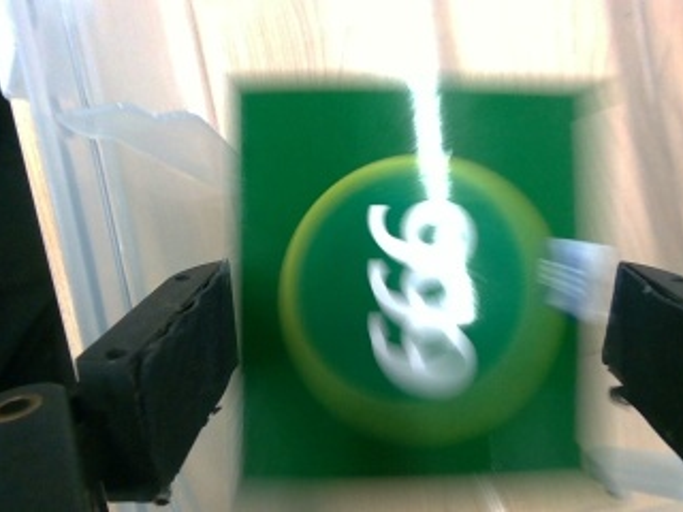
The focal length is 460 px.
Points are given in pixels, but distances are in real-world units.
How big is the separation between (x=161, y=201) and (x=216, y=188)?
21 mm

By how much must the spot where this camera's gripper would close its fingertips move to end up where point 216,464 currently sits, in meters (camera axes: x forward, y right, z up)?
(0.065, -0.064, -0.069)

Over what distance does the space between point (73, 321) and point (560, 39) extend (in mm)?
218

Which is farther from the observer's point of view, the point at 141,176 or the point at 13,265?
the point at 13,265

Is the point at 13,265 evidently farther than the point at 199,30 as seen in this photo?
Yes

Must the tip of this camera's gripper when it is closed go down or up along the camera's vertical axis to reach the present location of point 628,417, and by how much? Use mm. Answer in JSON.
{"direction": "down", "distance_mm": 56}

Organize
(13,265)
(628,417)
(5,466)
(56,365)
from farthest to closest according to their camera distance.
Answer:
1. (56,365)
2. (13,265)
3. (628,417)
4. (5,466)

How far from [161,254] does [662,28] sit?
0.218m

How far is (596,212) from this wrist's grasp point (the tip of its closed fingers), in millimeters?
110

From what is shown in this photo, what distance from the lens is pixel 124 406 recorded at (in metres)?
0.067

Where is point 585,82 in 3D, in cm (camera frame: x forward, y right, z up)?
(17.7, 9.8, 7.0)

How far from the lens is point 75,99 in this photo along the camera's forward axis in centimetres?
18.0

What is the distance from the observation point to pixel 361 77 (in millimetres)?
178

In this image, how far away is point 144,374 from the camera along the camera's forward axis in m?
0.068

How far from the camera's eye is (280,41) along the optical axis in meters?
0.178

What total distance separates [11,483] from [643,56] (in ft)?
0.741

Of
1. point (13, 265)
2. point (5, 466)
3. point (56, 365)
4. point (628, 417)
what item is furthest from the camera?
point (56, 365)

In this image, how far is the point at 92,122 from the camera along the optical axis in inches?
7.09

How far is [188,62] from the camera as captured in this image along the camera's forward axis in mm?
179

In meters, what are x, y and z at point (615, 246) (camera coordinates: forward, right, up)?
(0.177, 0.110, 0.004)

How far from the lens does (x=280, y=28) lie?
0.178m

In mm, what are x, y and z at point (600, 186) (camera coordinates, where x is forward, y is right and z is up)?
(178, 104, 28)

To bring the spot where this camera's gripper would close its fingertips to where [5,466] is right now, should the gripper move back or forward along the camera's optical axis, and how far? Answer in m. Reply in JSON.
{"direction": "back", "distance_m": 0.057}

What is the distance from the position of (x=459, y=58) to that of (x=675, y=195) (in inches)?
4.07

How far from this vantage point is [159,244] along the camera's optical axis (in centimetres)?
18.1

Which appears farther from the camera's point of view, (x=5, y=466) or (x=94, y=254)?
(x=94, y=254)

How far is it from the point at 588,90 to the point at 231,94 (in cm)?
14.0
